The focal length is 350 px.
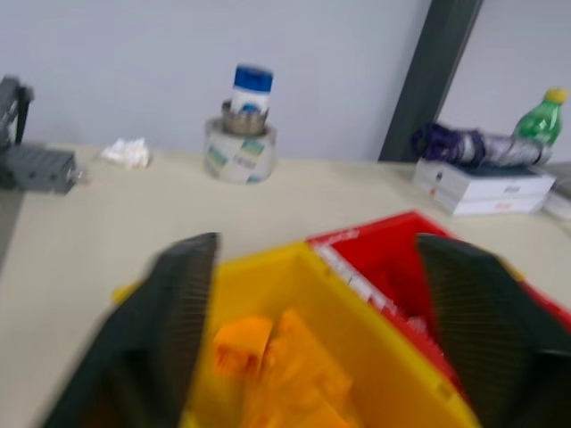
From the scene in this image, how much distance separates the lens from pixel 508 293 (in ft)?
0.221

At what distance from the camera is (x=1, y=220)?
0.322 metres

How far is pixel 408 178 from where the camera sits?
56.1 cm

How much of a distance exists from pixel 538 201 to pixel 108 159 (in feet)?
2.024

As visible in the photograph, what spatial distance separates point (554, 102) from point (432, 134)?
0.873ft

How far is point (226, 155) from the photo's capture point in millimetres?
439

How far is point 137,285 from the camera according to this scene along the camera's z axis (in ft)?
0.237

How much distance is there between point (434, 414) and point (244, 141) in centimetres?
34.8

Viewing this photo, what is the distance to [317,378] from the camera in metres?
0.206

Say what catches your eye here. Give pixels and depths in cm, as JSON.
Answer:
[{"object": "block", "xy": [243, 342], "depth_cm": 21.3}]

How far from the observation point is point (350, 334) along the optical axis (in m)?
0.204

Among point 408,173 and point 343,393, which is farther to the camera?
point 408,173

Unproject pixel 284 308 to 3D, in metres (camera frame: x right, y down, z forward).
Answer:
(-0.001, 0.065, 0.244)

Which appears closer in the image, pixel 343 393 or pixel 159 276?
pixel 159 276

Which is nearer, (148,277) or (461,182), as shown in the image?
(148,277)

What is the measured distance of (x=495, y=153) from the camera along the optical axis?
0.493 meters

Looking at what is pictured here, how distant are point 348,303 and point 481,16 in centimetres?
90.8

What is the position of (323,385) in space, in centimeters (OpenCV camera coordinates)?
(2.2, 9.9, 20.4)
